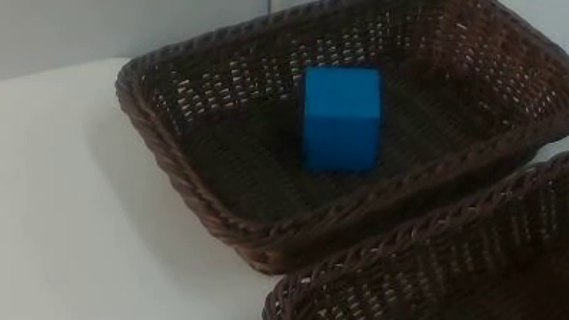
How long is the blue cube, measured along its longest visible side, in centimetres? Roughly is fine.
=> 7 centimeters.
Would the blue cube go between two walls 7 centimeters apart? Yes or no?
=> Yes.
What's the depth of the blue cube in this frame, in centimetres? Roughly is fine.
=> 57 centimeters.
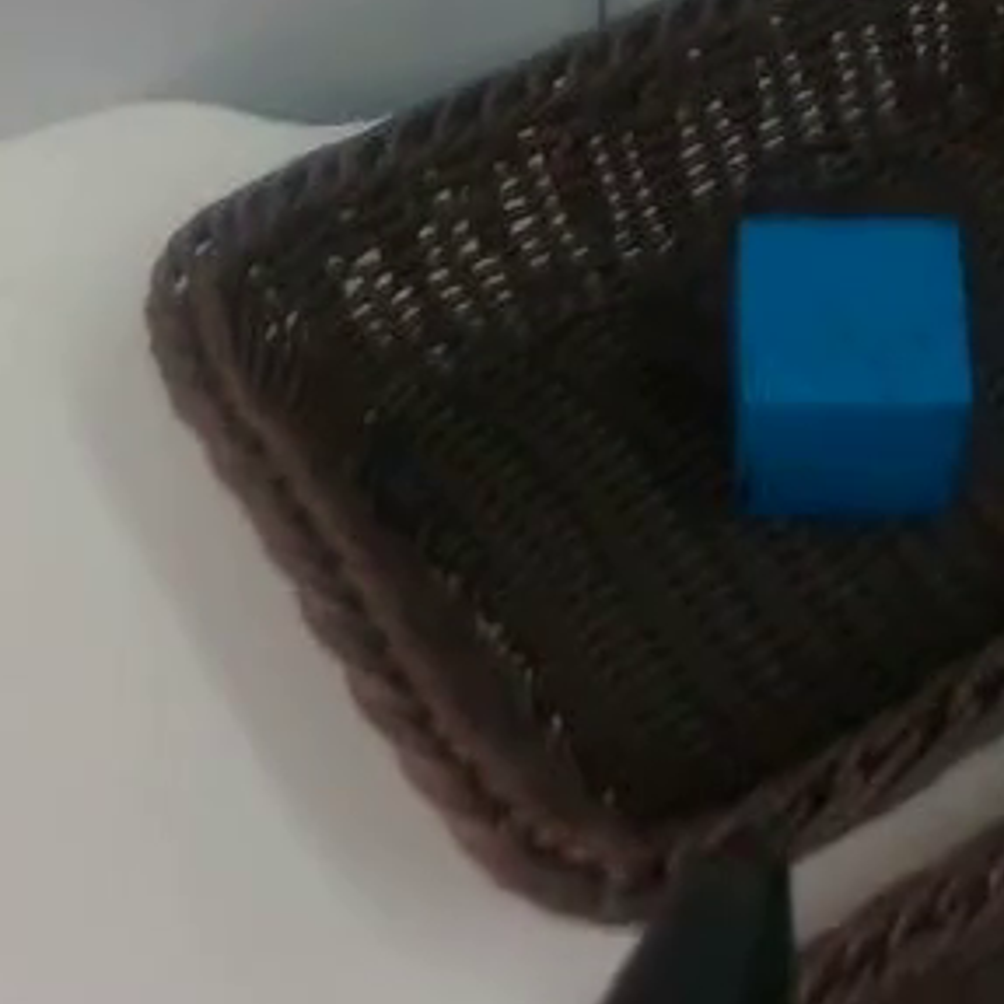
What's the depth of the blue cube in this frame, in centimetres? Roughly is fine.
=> 45 centimeters.
